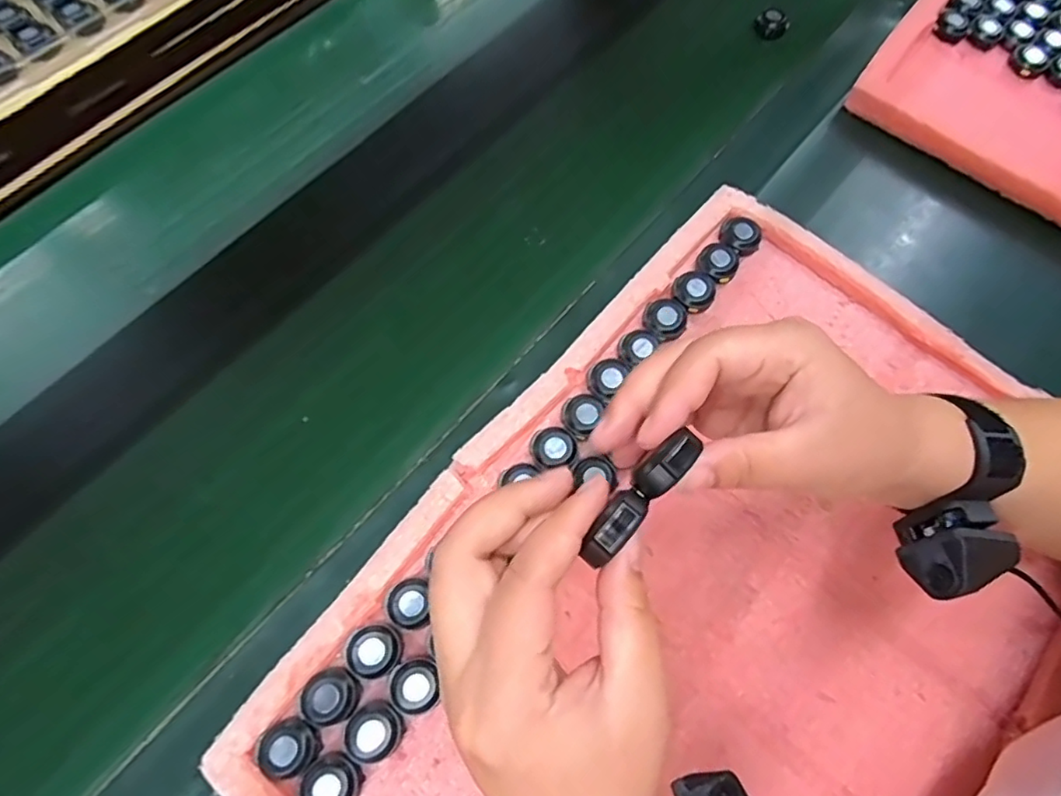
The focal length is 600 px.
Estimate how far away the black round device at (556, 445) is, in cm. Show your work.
Edges: (530, 447), (577, 447)
Actual size ≈ 3.0 cm
Size in pixels = 577 - 530 = 47 px
Distance = focal length × actual size / size in pixels = 600 × 3.0 / 47 = 38.3 cm
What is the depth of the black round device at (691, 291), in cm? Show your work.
Edges: (678, 276), (709, 306)
Actual size ≈ 3.1 cm
Size in pixels = √((709 - 678)² + (306 - 276)²) = 43 px
Distance = focal length × actual size / size in pixels = 600 × 3.1 / 43 = 43.3 cm
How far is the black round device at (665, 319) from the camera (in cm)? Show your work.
Edges: (642, 317), (688, 317)
Actual size ≈ 3.2 cm
Size in pixels = 688 - 642 = 46 px
Distance = focal length × actual size / size in pixels = 600 × 3.2 / 46 = 41.7 cm
